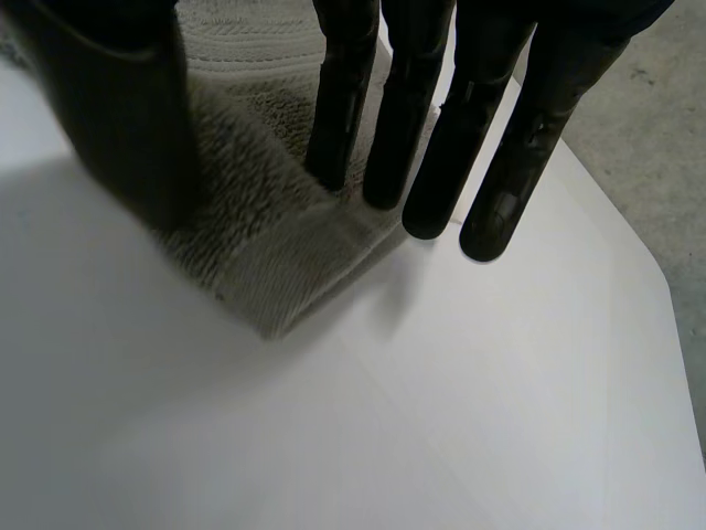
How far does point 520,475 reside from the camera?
0.573 ft

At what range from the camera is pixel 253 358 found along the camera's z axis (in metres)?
0.124

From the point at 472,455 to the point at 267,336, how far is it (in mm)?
92

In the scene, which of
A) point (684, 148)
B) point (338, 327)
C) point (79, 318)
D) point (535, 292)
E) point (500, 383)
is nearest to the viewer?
point (79, 318)

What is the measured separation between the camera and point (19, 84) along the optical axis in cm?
12.0

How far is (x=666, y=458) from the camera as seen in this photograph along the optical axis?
28.0cm

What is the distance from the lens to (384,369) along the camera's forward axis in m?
0.154

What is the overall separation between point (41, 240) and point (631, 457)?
29.9cm

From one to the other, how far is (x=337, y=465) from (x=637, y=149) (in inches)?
23.25

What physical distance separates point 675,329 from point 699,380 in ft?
0.809

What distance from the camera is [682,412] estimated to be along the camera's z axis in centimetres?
35.0

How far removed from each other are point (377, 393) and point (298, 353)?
32 millimetres

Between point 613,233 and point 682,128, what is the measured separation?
161mm

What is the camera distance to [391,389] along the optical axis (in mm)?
151

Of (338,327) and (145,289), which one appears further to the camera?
(338,327)

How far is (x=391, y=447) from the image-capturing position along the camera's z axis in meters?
0.139

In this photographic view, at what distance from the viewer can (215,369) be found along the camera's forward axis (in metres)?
0.116

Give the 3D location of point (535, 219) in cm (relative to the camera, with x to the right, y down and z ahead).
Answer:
(14.4, -3.3, 33.5)

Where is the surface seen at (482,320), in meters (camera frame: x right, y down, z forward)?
(0.064, 0.029, 0.209)

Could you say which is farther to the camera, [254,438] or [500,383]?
[500,383]

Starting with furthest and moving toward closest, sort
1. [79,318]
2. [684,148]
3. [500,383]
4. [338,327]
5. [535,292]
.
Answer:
[684,148] → [535,292] → [500,383] → [338,327] → [79,318]

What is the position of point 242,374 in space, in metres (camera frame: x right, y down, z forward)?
(-0.030, 0.031, 0.120)

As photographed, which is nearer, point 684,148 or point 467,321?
point 467,321
